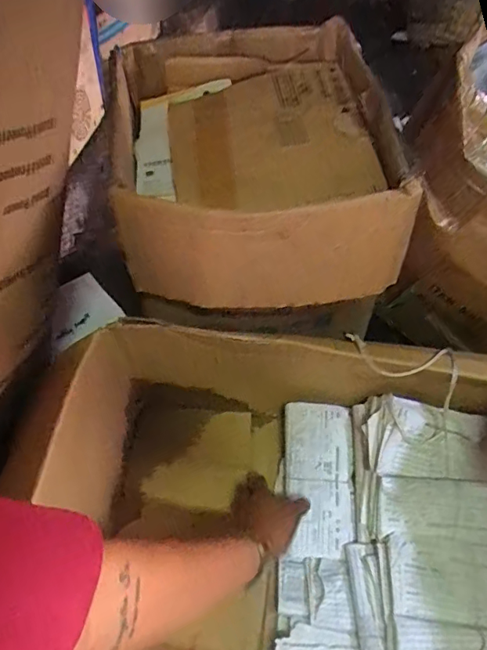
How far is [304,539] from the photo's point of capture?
67.6 cm

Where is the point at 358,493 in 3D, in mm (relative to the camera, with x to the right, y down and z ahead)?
(167, 243, 695)

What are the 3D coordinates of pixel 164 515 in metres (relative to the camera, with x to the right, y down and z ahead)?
(-0.121, 0.291, 0.736)

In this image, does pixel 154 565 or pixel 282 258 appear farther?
pixel 282 258

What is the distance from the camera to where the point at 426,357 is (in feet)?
2.01

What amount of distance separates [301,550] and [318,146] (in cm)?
54.1

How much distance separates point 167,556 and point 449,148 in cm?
50.9

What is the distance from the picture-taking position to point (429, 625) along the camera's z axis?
568mm

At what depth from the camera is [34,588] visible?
267 mm

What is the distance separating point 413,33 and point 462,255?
43.52 inches

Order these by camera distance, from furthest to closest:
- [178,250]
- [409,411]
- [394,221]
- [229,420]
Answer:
[229,420]
[409,411]
[178,250]
[394,221]

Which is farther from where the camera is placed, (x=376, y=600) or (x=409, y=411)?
(x=409, y=411)

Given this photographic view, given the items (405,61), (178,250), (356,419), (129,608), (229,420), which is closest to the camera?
(129,608)

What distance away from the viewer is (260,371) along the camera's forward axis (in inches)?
29.83

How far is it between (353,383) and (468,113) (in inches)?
15.43

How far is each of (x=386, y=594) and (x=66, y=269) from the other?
92.3cm

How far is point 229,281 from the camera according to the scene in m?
0.58

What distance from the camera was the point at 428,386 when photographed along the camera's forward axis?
0.68m

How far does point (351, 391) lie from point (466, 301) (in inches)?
8.39

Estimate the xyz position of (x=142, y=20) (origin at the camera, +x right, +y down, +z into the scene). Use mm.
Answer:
(-262, -786, 1247)

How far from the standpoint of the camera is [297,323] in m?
0.71

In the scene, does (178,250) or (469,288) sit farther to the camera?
(469,288)

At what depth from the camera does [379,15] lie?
1.35 meters
